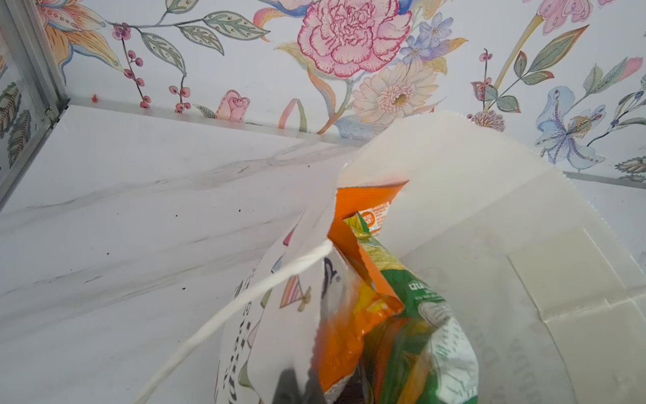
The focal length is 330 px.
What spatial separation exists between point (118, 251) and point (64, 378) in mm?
126

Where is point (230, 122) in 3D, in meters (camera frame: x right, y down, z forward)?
(-0.156, -0.124, 0.547)

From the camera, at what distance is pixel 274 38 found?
18.63 inches

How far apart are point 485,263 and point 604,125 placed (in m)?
0.625

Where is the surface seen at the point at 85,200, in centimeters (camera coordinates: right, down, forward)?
(-29.5, -0.2, 39.4)

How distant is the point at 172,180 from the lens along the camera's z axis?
441 mm

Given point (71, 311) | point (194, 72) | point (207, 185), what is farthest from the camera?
point (194, 72)

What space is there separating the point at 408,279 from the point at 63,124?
0.525 meters

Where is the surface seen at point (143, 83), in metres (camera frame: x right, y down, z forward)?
(-0.281, -0.172, 0.501)

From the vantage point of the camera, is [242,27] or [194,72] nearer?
[242,27]

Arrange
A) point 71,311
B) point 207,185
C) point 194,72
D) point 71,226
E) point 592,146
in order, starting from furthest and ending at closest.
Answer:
point 592,146 > point 194,72 > point 207,185 > point 71,226 > point 71,311

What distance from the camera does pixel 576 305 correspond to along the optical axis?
193 mm

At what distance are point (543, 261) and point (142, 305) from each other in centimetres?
35.4

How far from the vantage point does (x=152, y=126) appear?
48.8 centimetres

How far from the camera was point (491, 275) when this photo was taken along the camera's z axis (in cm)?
22.6

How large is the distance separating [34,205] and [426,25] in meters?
0.557

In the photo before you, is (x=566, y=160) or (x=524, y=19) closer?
(x=524, y=19)

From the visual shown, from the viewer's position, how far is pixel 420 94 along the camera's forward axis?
56.5cm

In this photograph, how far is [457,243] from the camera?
237 mm

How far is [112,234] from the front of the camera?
376mm

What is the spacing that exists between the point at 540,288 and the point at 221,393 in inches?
7.28

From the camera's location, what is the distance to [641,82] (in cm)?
59.7

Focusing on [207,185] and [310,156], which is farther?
[310,156]
